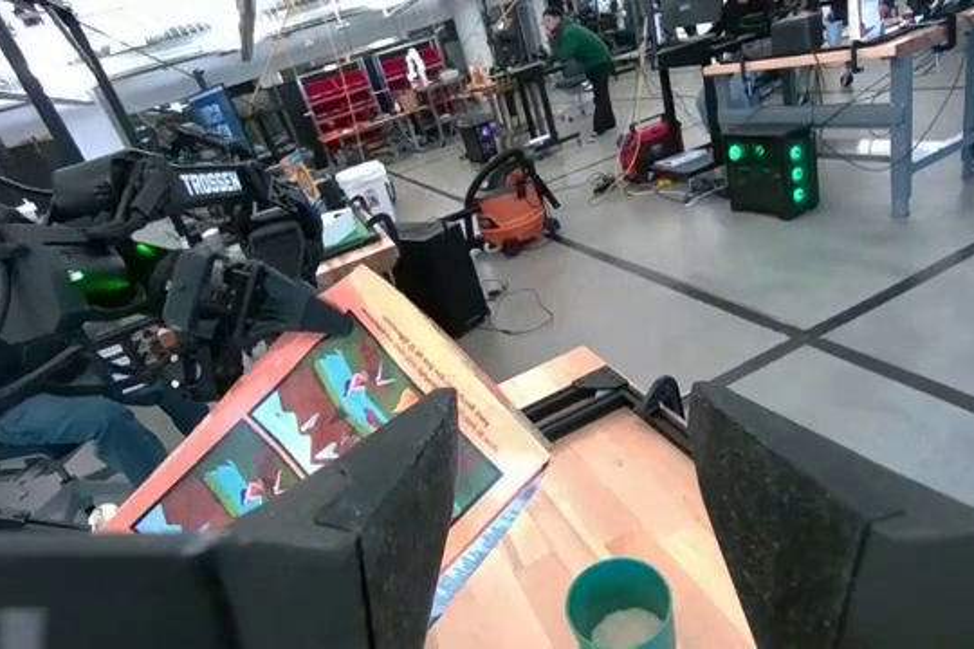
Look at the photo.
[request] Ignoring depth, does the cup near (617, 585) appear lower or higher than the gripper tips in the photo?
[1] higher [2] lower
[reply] 2
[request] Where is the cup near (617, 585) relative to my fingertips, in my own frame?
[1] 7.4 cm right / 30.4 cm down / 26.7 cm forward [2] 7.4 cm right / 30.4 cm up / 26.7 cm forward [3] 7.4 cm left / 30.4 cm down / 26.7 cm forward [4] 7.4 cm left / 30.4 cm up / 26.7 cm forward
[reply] 1
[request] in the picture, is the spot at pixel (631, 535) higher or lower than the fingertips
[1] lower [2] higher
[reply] 1
